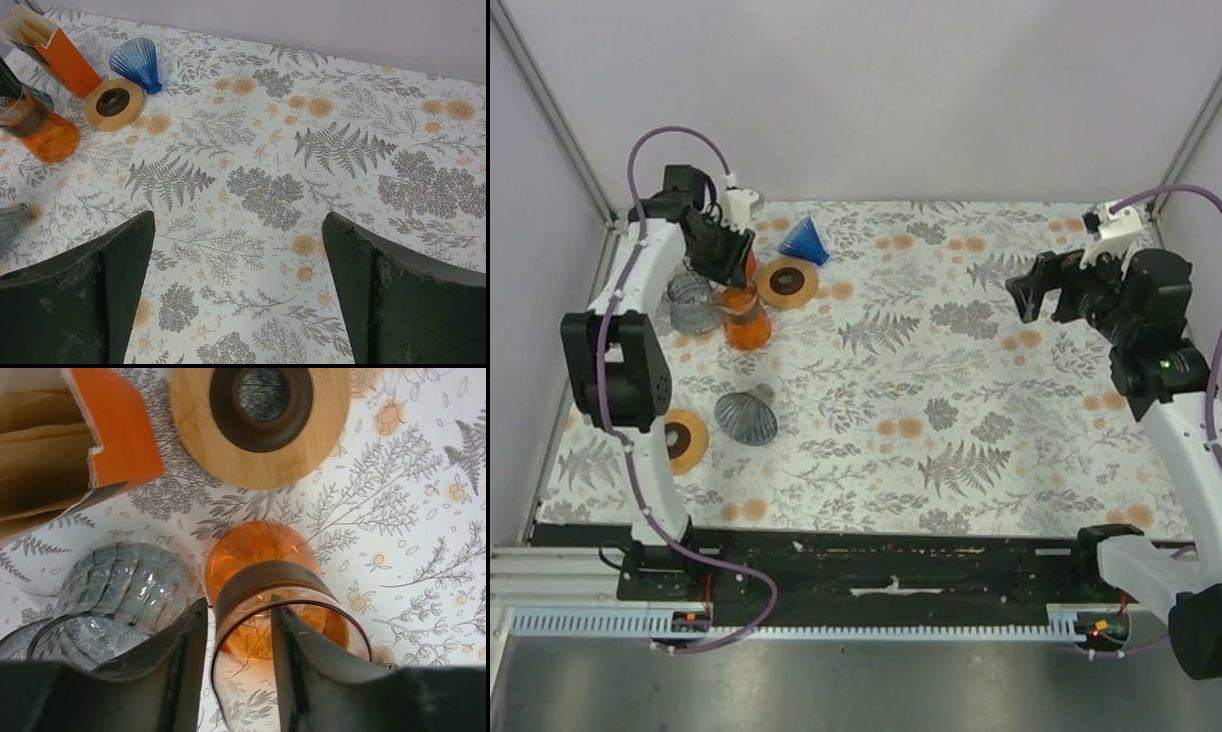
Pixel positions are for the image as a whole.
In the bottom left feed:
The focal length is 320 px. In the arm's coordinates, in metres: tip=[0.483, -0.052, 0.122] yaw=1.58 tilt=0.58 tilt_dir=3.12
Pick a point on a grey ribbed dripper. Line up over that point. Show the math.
Grey ribbed dripper: at (117, 595)
Going straight down, the gripper lands at: (238, 605)
Gap right in the picture ≈ -0.070 m
Gap up in the picture ≈ -0.009 m, ignoring height (the point only appears above the landing spot because of the viewpoint)
Picture right, in the arm's axes = (cos(yaw), sin(yaw)) = (cos(1.58), sin(1.58)) = (-0.009, 1.000)
Picture up, in the arm's axes = (-sin(yaw), cos(yaw)) = (-1.000, -0.009)
Move = gap right × picture right + gap up × picture up = -0.070 × (-0.009, 1.000) + (-0.009) × (-1.000, -0.009) = (0.010, -0.070) m
New position = tip + move = (0.483, -0.052) + (0.010, -0.070) = (0.493, -0.122) m
Length of the move = √(0.010² + (-0.070)²) = 0.071 m
Already lined up (within 0.02 m)? 0.071 ≥ 0.02, so no
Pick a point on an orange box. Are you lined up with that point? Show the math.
Orange box: at (121, 425)
Going straight down, the gripper lands at: (238, 605)
Gap right in the picture ≈ -0.053 m
Gap up in the picture ≈ 0.080 m
Picture right, in the arm's axes = (cos(yaw), sin(yaw)) = (cos(1.58), sin(1.58)) = (-0.009, 1.000)
Picture up, in the arm's axes = (-sin(yaw), cos(yaw)) = (-1.000, -0.009)
Move = gap right × picture right + gap up × picture up = -0.053 × (-0.009, 1.000) + 0.080 × (-1.000, -0.009) = (-0.080, -0.054) m
New position = tip + move = (0.483, -0.052) + (-0.080, -0.054) = (0.403, -0.106) m
Length of the move = √((-0.080)² + (-0.054)²) = 0.097 m
Lined up (within 0.02 m)? 0.097 ≥ 0.02, so no
